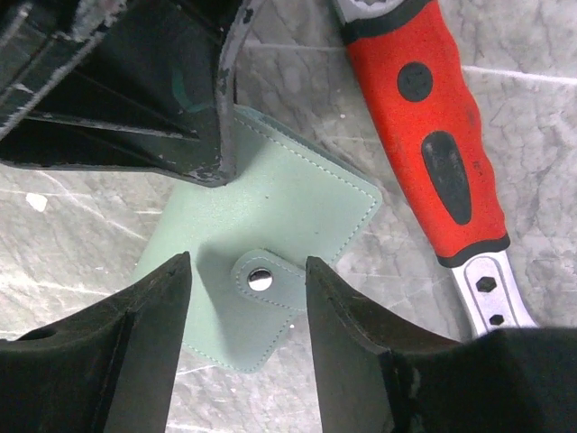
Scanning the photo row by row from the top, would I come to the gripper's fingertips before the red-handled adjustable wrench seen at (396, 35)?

no

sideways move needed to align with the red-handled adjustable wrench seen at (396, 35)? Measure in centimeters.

right 5.3

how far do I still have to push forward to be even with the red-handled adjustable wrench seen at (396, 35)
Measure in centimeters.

5.5

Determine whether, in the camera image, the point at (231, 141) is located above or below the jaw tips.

above

